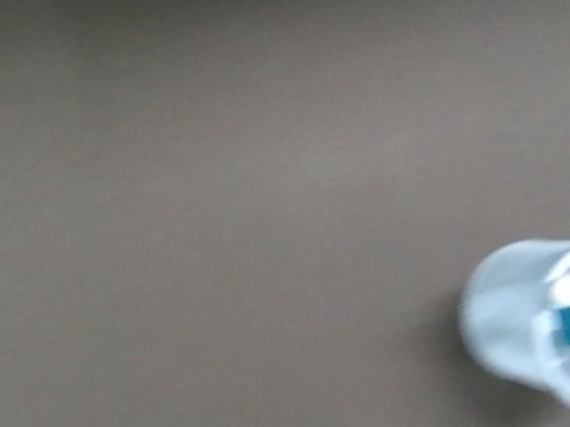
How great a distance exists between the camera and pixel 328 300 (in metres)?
0.481

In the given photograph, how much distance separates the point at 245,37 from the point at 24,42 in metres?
0.120

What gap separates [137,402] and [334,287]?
0.127 meters

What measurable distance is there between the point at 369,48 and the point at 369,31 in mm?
10

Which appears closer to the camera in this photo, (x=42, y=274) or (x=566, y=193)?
(x=42, y=274)

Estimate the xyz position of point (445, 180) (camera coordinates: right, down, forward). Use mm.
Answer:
(95, -19, 495)

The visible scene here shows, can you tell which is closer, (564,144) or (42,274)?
(42,274)

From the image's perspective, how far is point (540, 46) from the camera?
1.667 ft

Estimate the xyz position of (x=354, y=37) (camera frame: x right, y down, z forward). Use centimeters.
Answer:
(4.0, -10.2, 48.7)

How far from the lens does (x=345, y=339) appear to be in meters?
0.482

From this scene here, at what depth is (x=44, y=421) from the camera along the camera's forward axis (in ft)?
1.481

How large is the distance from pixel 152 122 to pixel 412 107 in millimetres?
151

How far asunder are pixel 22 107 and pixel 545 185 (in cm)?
30.6

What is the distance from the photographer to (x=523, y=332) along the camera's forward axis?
42.2 cm

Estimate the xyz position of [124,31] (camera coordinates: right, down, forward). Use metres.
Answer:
(-0.088, -0.100, 0.464)

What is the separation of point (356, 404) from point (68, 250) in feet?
0.604

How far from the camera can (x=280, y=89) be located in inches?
18.85

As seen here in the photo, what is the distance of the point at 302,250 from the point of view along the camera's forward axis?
47.9cm

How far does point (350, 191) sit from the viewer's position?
484mm

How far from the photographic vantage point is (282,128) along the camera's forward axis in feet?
1.569
